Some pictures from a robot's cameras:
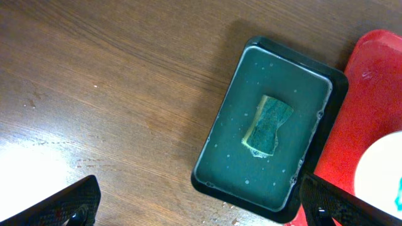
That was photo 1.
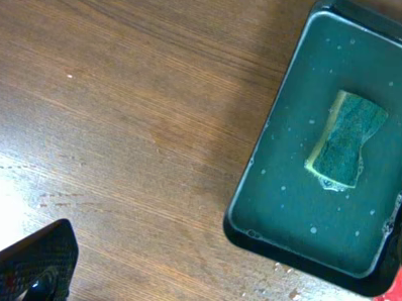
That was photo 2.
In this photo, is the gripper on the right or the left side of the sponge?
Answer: left
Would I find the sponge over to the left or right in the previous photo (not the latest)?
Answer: right
